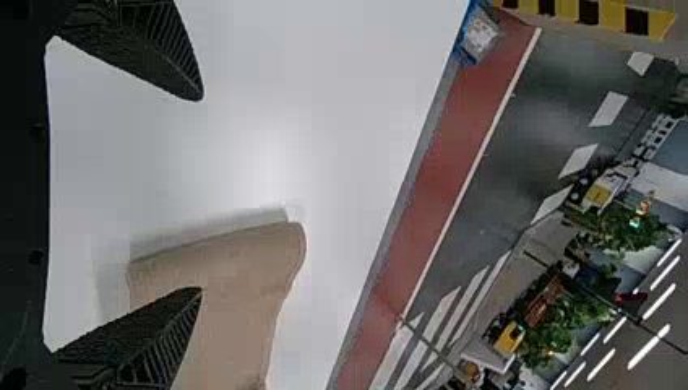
Has the surface at column 503, row 246 got more than 3000 millimetres of space between it and the camera? (Y/N) Answer: Y.
Assess if the surface at column 255, row 130 is at a larger distance from the camera than the surface at column 510, row 221. (Y/N) Answer: N.
Has the surface at column 190, row 234 got more than 600 millimetres of space between it and the camera? (Y/N) Answer: N.
distance from camera to the surface at column 477, row 130 in millimeters? Reply in plain English. Answer: From the lens, the surface at column 477, row 130 is about 2624 millimetres away.
From the camera's point of view, is the surface at column 252, row 267 or the surface at column 172, row 252 farther away? Reply in plain English. Answer: Seen from the camera, of the surface at column 172, row 252 and the surface at column 252, row 267 the further one is the surface at column 252, row 267.
What distance separates the surface at column 477, row 130 from the surface at column 252, row 267 in millimeters? Reply in plain English. Answer: In the real scene, the surface at column 477, row 130 and the surface at column 252, row 267 are separated by 2573 millimetres, point to point.
distance the surface at column 190, row 234 and the surface at column 503, row 246
[millimeters] Reply in plain English. Answer: In the real scene, the surface at column 190, row 234 and the surface at column 503, row 246 are separated by 5690 millimetres, point to point.
